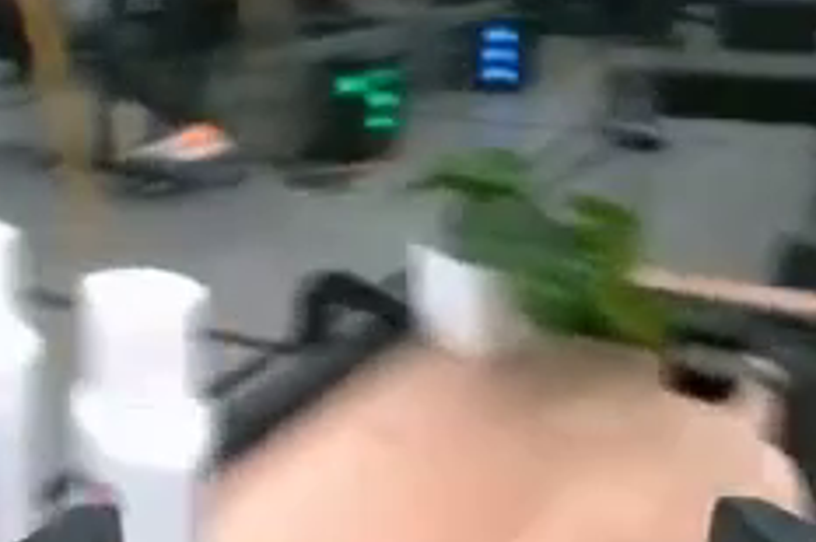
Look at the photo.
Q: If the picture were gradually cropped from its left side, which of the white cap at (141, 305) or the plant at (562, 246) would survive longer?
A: the plant
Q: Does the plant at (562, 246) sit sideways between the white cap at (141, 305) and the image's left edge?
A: no
